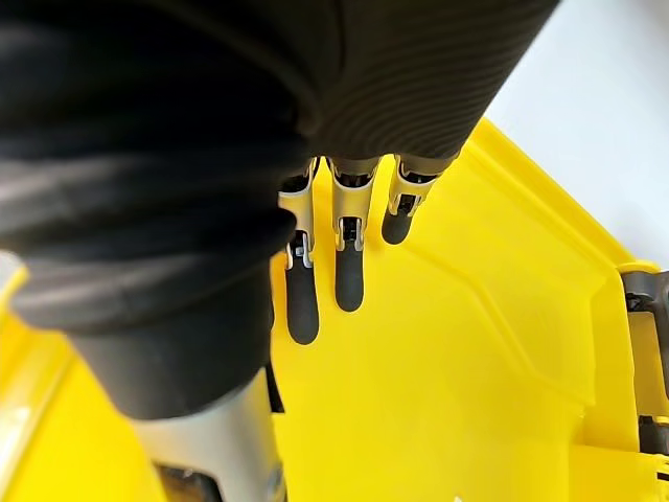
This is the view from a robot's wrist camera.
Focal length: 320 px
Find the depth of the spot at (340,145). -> 77mm
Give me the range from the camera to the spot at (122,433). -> 111mm
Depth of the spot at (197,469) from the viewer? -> 61mm
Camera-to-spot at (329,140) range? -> 75mm
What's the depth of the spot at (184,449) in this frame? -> 60mm
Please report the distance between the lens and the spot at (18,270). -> 107mm
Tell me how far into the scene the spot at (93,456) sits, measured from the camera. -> 105mm
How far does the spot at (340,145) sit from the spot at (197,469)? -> 75mm
